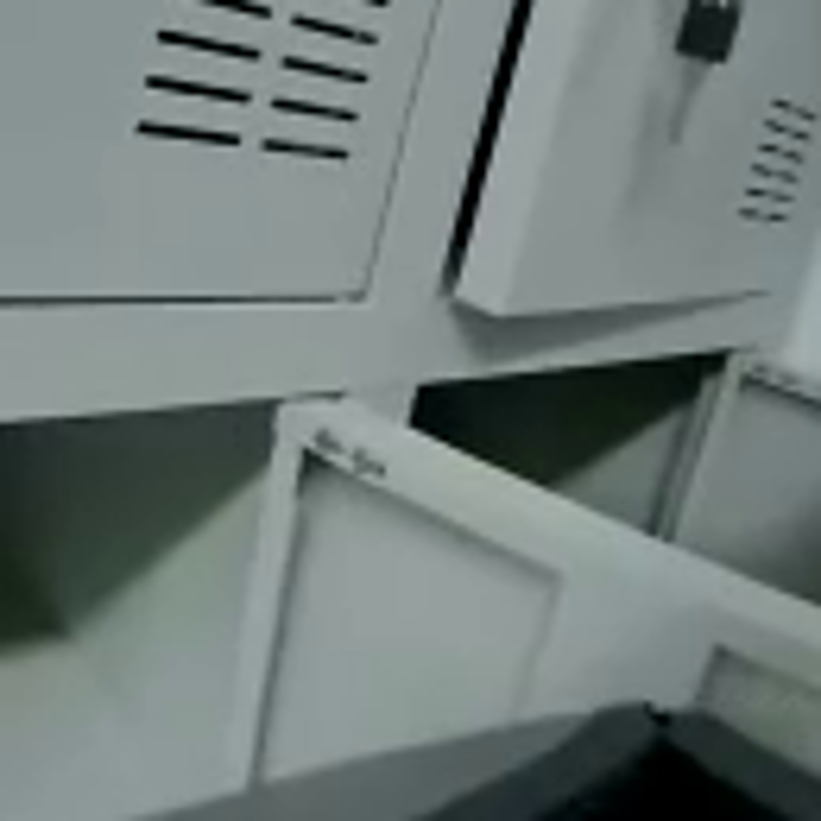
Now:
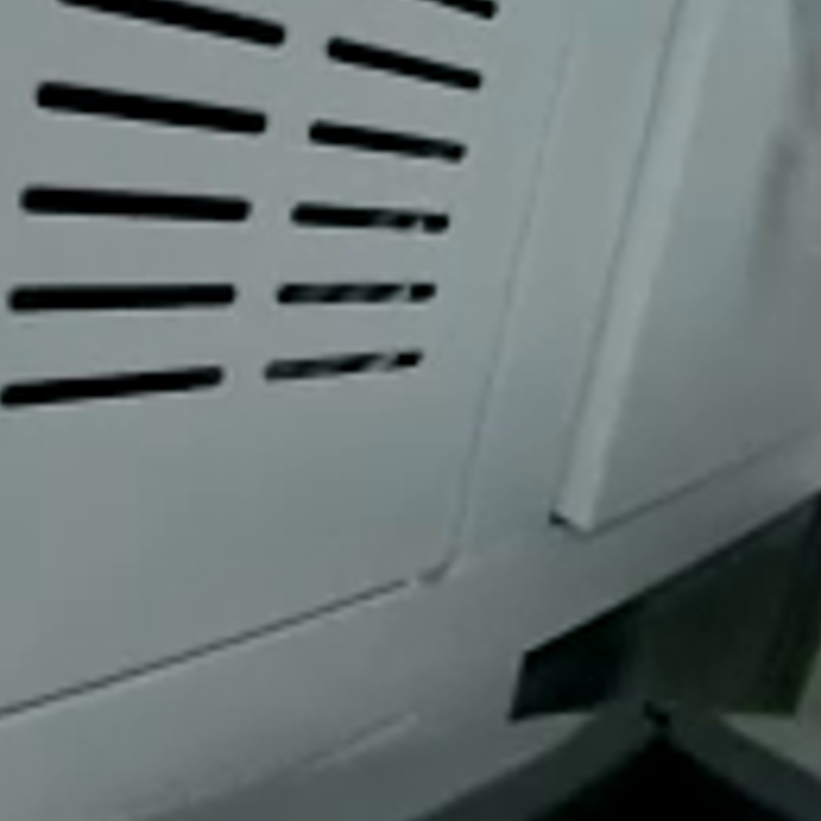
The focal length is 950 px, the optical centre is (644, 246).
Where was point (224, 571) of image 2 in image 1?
out of view
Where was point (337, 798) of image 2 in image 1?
on the gripper
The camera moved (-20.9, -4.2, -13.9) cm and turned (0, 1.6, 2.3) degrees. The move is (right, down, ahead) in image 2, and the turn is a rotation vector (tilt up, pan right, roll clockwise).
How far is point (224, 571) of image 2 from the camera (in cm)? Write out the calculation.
Match in image 1: out of view, so can't triangulate
Depth ~ 12.5 cm
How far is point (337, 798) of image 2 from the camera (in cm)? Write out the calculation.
Match in image 1: it moves with the camera, so can't triangulate
Depth ~ 7.7 cm
